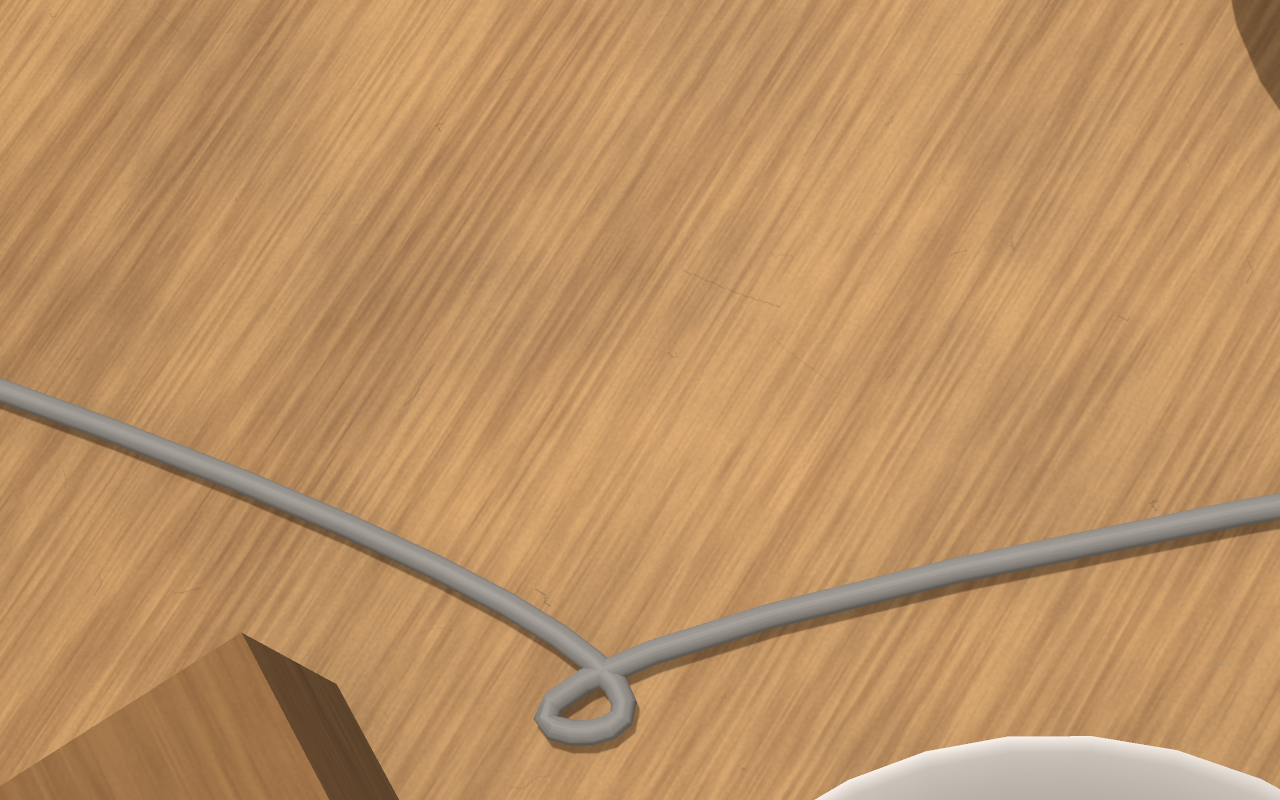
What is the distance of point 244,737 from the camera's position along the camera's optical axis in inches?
14.39

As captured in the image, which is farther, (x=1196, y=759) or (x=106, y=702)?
(x=106, y=702)

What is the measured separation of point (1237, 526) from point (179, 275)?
22.2 centimetres

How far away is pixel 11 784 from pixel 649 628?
0.393 feet

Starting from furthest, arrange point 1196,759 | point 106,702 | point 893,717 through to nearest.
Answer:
point 106,702 → point 893,717 → point 1196,759

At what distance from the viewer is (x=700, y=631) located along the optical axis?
403 millimetres

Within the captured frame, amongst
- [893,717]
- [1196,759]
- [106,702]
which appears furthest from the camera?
[106,702]

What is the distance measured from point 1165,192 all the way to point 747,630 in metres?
0.118

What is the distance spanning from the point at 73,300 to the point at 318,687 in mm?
111

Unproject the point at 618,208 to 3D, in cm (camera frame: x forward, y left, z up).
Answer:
(43.8, 0.4, 3.9)

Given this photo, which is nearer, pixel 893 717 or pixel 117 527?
pixel 893 717

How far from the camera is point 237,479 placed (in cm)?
43.1

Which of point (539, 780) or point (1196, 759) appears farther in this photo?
point (539, 780)

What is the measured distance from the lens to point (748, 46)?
0.444m

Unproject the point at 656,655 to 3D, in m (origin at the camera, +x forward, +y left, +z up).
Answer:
(0.403, -0.003, -0.048)

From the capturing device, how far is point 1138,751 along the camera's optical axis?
1.212ft

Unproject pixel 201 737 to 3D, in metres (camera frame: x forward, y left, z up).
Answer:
(0.367, 0.075, -0.058)

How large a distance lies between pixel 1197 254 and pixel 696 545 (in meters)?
0.111

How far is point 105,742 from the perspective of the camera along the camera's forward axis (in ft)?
1.214

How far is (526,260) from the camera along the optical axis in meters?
0.439

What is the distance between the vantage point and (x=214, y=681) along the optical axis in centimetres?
37.0

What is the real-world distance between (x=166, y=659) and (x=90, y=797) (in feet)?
0.204

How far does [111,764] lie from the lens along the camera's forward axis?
369 millimetres
